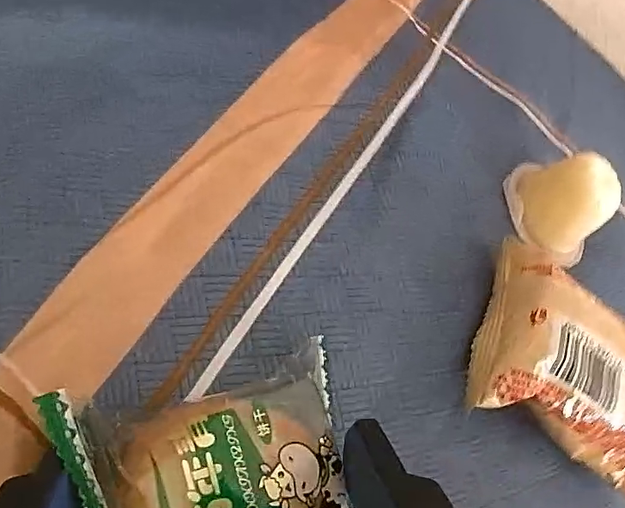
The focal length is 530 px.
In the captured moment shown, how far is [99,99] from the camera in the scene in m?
0.148

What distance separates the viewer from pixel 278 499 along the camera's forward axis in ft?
0.327

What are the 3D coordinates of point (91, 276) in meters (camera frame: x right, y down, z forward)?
(-0.056, 0.005, 0.126)

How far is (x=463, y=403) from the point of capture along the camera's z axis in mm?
157

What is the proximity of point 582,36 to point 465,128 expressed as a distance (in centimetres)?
21.3

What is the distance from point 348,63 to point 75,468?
0.557 feet

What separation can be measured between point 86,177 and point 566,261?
0.183m

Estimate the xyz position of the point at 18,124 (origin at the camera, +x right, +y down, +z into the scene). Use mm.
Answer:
(-84, -40, 134)

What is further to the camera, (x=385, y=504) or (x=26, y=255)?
(x=26, y=255)

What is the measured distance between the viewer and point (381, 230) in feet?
0.558

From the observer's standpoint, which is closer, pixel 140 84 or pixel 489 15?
pixel 140 84

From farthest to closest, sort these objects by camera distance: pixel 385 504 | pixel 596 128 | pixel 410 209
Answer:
pixel 596 128, pixel 410 209, pixel 385 504

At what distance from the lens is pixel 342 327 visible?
15.1 centimetres

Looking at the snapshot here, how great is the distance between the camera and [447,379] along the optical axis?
15.8 centimetres

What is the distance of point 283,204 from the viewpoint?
15.9 centimetres

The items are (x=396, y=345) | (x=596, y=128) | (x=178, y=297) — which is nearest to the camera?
(x=178, y=297)

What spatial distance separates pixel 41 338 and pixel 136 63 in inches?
3.75

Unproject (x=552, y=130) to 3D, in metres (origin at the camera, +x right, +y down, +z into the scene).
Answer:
(0.123, -0.063, 0.243)

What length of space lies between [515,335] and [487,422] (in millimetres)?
32

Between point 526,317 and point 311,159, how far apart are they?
3.30 inches

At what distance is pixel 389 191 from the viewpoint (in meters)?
0.178

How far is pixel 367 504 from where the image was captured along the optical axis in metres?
0.093
